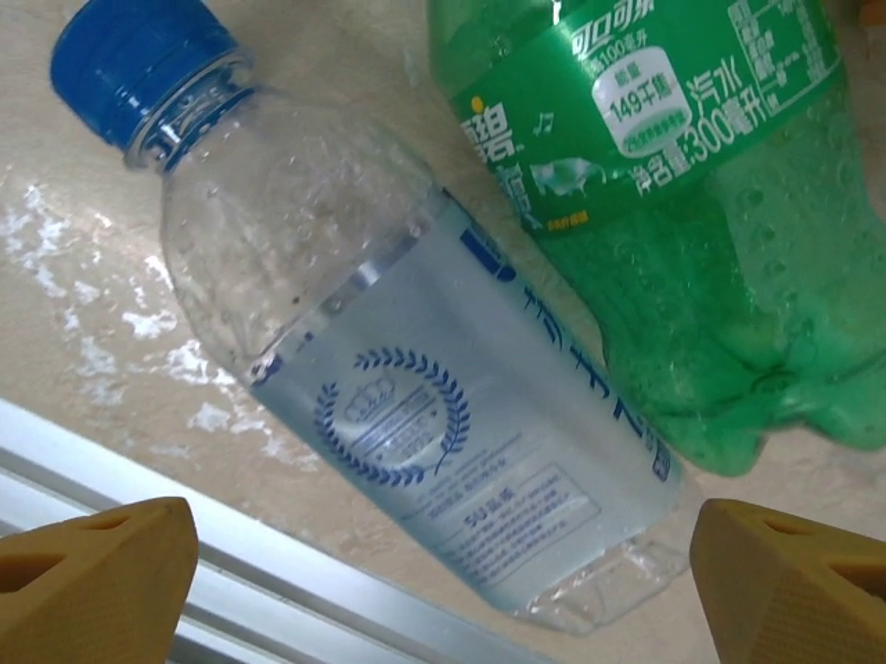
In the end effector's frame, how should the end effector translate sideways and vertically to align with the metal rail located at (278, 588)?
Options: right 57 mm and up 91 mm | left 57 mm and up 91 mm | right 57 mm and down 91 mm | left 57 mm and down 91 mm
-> left 57 mm and down 91 mm
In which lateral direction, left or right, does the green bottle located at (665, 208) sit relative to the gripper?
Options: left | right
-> right
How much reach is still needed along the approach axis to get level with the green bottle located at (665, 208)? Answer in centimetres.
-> 1.8 cm
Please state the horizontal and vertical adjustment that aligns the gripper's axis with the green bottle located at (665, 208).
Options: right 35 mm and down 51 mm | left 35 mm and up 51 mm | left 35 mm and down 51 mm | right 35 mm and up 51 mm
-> right 35 mm and up 51 mm
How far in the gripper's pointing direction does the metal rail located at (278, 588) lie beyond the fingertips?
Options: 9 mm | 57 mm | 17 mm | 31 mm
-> 57 mm
